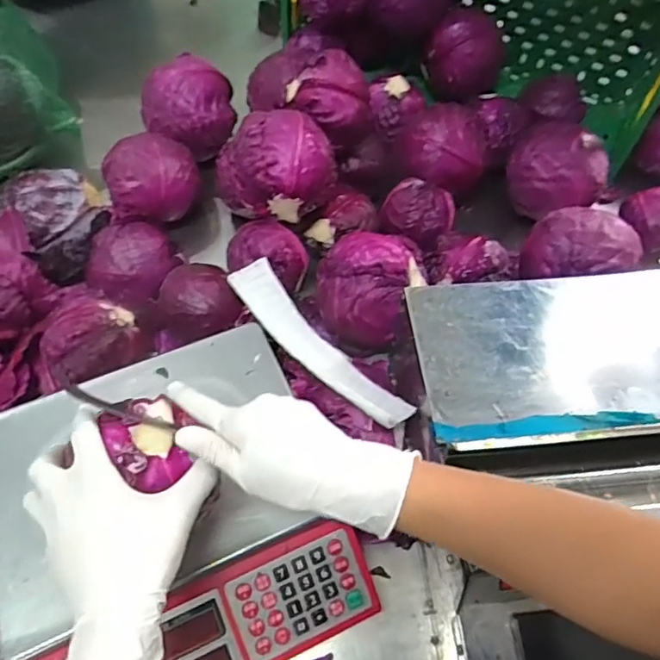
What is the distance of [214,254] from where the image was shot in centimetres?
79.6

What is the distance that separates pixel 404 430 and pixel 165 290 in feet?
1.044

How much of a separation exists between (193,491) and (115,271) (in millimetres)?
372

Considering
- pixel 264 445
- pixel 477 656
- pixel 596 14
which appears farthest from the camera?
pixel 596 14

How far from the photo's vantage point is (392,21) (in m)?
0.893

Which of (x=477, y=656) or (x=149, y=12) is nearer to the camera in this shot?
(x=477, y=656)

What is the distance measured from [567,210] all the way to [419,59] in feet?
1.453

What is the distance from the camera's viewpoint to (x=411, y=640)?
54.2cm

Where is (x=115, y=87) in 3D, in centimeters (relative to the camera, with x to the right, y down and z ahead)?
(-45.2, -51.0, 115.9)

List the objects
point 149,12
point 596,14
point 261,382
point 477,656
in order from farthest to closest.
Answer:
point 149,12
point 596,14
point 261,382
point 477,656

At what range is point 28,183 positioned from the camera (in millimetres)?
670

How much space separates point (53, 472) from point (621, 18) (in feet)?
3.282

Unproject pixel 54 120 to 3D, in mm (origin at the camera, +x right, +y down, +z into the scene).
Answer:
(-398, -304, 797)

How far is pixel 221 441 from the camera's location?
1.245ft

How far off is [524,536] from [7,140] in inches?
32.09

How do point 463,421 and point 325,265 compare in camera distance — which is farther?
point 325,265

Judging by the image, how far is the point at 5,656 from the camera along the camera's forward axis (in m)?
0.431

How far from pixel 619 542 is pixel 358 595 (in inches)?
11.00

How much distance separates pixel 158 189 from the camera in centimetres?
73.9

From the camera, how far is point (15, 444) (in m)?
0.524

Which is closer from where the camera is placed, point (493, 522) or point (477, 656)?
point (493, 522)

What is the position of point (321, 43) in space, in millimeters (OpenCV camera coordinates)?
(-13, -467, 898)

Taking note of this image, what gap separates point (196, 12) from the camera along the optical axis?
1153 mm
